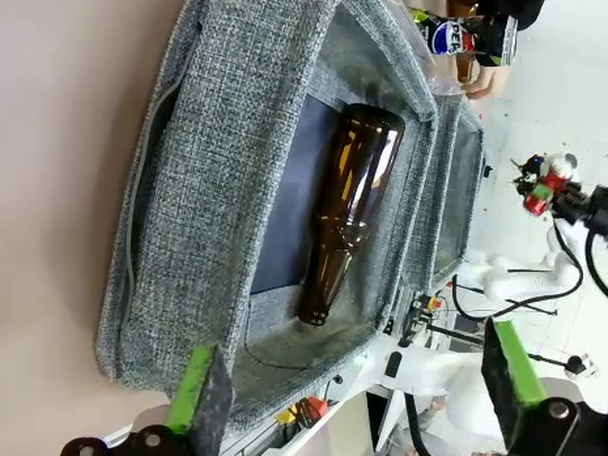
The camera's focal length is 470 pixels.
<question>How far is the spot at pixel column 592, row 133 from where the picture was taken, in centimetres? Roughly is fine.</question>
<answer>I'd say 307 centimetres.</answer>
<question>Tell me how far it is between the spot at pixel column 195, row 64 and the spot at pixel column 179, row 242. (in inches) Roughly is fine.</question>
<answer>I get 3 inches.</answer>
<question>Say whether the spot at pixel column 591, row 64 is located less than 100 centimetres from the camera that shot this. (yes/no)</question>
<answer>No.</answer>
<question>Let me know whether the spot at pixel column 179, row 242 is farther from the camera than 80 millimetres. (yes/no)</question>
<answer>Yes.</answer>
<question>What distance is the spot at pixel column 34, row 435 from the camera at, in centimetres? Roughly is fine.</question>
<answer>Somewhere near 19 centimetres.</answer>
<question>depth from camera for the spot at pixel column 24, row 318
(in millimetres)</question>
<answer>Looks like 173 millimetres.</answer>
